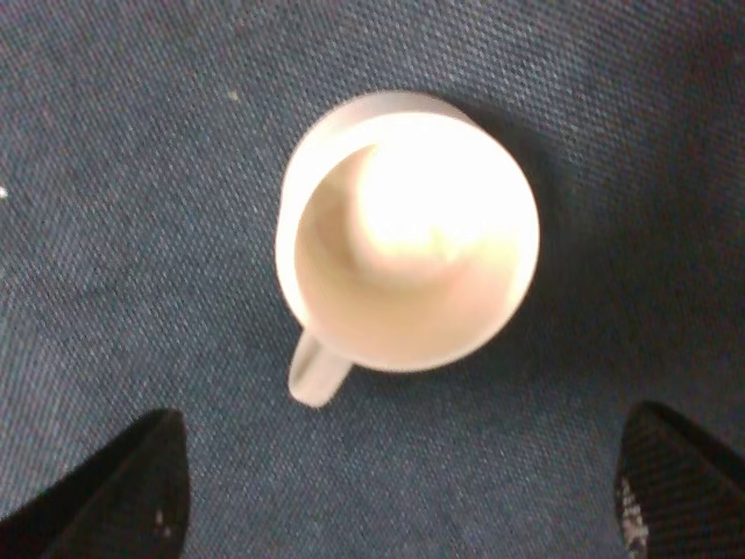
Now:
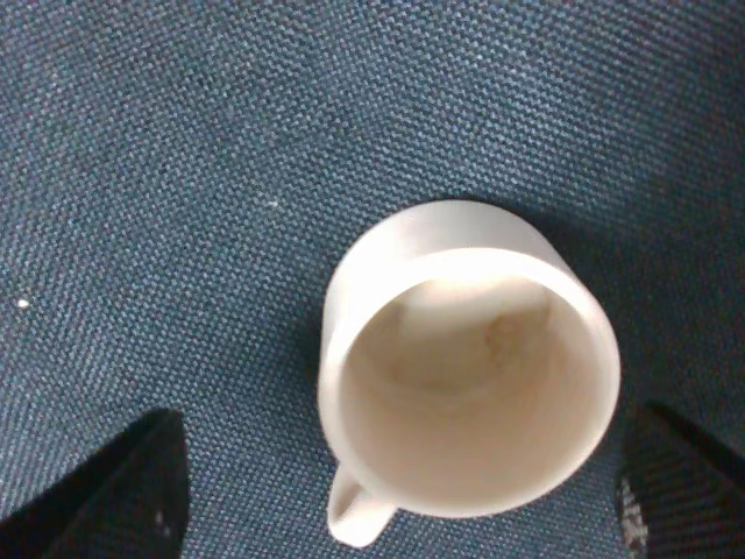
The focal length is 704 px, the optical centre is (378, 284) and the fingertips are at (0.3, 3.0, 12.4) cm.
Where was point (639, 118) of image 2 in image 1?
[560, 17]
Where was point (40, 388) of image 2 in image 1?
[18, 276]
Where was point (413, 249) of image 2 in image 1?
[356, 120]
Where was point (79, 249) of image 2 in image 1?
[54, 140]
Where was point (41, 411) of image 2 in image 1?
[19, 299]
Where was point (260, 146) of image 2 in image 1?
[218, 37]
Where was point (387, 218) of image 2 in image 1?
[336, 109]
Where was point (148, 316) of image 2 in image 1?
[119, 206]
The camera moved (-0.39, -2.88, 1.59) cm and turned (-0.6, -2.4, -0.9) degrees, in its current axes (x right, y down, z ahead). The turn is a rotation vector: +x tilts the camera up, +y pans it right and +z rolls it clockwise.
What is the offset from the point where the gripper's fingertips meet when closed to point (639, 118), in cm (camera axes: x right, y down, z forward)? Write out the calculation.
Same point in image 1: (560, 17)
Lens distortion: small
Without the rotation = (560, 17) rotated by (0.6, 2.4, 0.9) degrees = (597, 8)
Disparity in y = 8 - 118 = -110 px
Pixels from centre = 8 - 284 = -276 px
Depth = (focal length × move down - pixels from centre × move ahead) / disparity = (704 × (-2.88) - (-276) × 1.59) / (-110) = (-2027.52 - (-438.84)) / (-110) = -1588.68 / (-110) = 14.4 cm
Right of the camera = (x - centre x) × depth / focal length = (639 - 378) × 14.4 / 704 = 5.3 cm
Down from the camera = (y - centre y) × depth / focal length = (118 - 284) × 14.4 / 704 = -3.4 cm
Offset = (right, down, depth) - fingertips = (5.3, -3.4, 14.4) - (0.3, 3.0, 12.4) = (5.0, -6.4, 2.0) cm
Between the fingers? no
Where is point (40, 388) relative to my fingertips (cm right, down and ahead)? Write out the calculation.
Same point in image 1: (18, 276)
Lens distortion: small
Without the rotation = (18, 276) rotated by (0.6, 2.4, 0.9) degrees = (55, 264)
Disparity in y = 264 - 388 = -124 px
Pixels from centre = 264 - 284 = -20 px
Depth = (focal length × move down - pixels from centre × move ahead) / disparity = (704 × (-2.88) - (-20) × 1.59) / (-124) = (-2027.52 - (-31.8)) / (-124) = -1995.72 / (-124) = 16.1 cm
Right of the camera = (x - centre x) × depth / focal length = (40 - 378) × 16.1 / 704 = -7.7 cm
Down from the camera = (y - centre y) × depth / focal length = (388 - 284) × 16.1 / 704 = 2.4 cm
Offset = (right, down, depth) - fingertips = (-7.7, 2.4, 16.1) - (0.3, 3.0, 12.4) = (-8.0, -0.6, 3.7) cm
Between the fingers? no
